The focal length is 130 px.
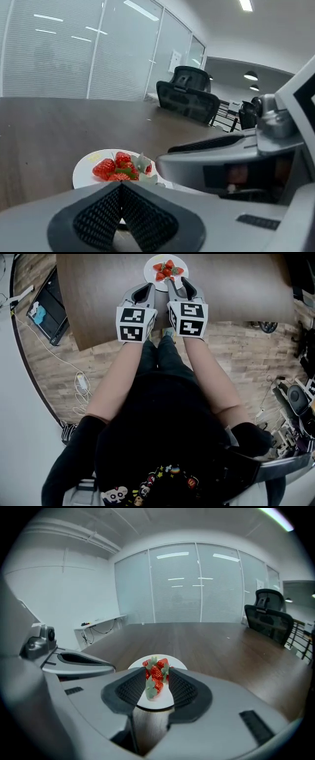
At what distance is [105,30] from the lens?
1329mm

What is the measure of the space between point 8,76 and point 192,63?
3539 millimetres

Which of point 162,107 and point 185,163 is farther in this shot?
point 162,107

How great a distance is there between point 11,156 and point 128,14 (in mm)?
2126

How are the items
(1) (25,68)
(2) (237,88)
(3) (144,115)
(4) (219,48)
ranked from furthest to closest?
(2) (237,88) → (4) (219,48) → (1) (25,68) → (3) (144,115)

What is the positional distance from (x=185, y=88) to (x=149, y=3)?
6.087 feet

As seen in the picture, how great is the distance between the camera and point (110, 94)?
178.7cm

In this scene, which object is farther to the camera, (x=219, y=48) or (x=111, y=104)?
(x=219, y=48)

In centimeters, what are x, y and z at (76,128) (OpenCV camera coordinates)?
(-21.1, 1.1, 29.9)

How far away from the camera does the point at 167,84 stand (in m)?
0.982

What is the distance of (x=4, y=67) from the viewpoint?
0.659m

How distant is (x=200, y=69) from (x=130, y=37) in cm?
136.5

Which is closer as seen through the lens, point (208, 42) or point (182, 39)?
point (182, 39)

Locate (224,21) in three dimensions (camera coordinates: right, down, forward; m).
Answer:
(2.032, -2.755, 2.923)

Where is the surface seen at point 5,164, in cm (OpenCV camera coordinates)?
(-22.3, 7.0, 10.8)

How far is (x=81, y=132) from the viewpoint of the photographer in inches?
11.56

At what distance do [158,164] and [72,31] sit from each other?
1753 millimetres

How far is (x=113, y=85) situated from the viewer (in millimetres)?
1755

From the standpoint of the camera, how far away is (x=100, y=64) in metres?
1.494

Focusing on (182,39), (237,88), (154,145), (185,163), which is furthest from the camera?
(237,88)

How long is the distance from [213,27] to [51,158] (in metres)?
4.505

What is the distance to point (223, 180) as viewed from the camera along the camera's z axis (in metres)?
0.102

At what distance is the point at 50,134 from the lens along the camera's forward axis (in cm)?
23.1
